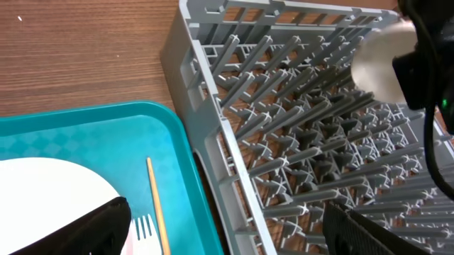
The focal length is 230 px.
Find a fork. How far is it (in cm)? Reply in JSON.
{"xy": [145, 244], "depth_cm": 23.8}
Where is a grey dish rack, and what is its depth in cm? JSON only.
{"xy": [294, 142], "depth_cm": 33.2}
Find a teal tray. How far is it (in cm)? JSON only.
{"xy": [104, 137], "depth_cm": 26.7}
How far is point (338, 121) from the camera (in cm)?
41.2
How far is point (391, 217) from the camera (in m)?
0.38
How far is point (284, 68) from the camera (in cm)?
42.1
